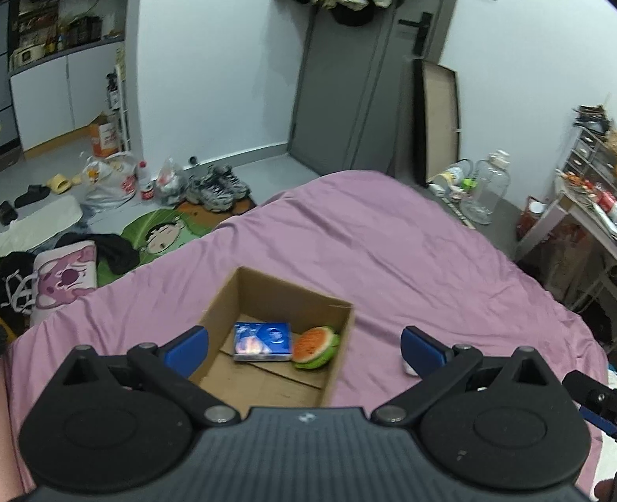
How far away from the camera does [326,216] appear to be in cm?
58.8

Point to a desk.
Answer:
[584, 209]

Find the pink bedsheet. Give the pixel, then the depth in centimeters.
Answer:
(388, 240), 56.7 centimeters

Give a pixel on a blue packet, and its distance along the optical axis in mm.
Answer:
(263,341), 350 mm

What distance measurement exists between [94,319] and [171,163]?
987mm

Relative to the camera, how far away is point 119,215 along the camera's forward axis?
3.694ft

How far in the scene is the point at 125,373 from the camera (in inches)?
3.02

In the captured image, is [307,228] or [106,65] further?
[106,65]

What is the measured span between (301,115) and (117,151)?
1111 mm

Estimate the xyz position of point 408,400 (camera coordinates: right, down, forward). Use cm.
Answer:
(2.5, 3.7, 6.4)

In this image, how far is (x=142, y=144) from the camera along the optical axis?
1105 mm

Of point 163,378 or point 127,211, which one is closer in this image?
point 163,378

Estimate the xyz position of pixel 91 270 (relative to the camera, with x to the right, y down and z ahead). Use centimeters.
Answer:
(-74.2, 6.0, 80.1)

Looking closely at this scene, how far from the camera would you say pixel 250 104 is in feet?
4.531

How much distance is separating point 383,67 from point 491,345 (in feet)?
3.968

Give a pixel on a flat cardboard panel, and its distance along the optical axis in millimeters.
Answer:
(439, 122), 867 millimeters

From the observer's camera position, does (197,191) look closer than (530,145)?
No

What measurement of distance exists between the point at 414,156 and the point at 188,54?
3.349ft

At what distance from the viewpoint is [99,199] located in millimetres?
1085

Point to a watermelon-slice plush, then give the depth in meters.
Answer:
[315,347], 0.335 meters

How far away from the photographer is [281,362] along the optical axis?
35.2cm

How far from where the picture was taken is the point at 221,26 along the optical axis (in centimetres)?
97.9

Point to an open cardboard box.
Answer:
(340, 334)
